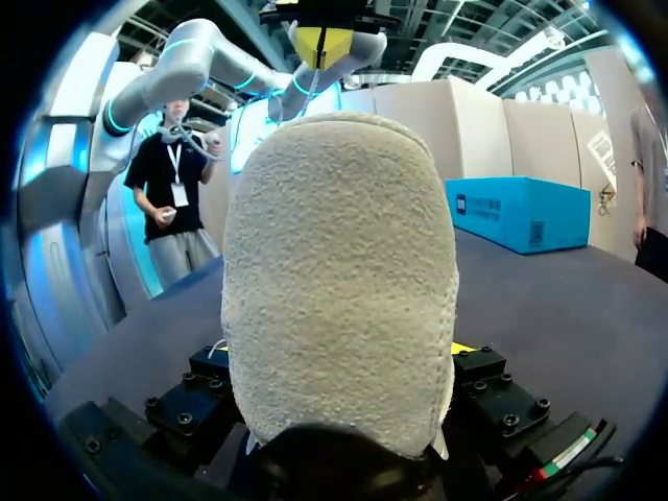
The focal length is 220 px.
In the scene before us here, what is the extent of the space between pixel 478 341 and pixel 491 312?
1.99 inches

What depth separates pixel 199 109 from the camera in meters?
2.774

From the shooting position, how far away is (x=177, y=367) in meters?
0.123

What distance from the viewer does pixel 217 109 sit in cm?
303.8

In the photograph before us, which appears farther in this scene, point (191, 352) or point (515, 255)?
point (515, 255)

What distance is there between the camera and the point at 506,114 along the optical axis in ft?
4.542

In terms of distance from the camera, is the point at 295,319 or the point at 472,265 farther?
the point at 472,265

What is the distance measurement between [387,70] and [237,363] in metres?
5.978

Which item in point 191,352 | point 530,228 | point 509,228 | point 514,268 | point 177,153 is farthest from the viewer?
point 177,153

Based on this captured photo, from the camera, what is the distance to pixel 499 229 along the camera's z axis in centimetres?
37.4

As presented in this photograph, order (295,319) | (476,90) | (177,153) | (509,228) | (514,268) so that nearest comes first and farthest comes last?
(295,319), (514,268), (509,228), (177,153), (476,90)

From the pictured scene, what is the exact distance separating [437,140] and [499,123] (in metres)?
0.775

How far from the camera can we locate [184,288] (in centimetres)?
28.9

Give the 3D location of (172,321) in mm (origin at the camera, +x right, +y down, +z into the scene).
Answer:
(-208, 77, 191)

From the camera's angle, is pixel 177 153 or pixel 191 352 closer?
pixel 191 352

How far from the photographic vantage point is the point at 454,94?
1214 millimetres

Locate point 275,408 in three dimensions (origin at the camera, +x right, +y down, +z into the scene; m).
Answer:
(-0.020, 0.042, 0.048)

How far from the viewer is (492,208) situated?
1.282 ft

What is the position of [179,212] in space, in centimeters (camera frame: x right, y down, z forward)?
(-84.1, -22.3, 83.8)

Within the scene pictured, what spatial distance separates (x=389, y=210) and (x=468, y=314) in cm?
17.4

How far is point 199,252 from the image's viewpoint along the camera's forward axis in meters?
0.988

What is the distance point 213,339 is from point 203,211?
2266mm

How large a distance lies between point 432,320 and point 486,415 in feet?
0.121
